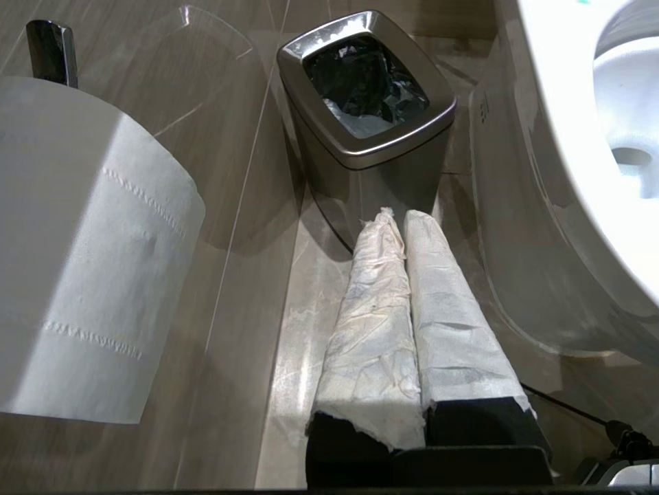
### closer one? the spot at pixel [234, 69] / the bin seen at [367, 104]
The spot at pixel [234, 69].

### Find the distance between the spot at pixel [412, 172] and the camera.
0.597 m.

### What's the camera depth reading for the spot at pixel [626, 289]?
0.314 m.

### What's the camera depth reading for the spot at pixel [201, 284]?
0.425 m.

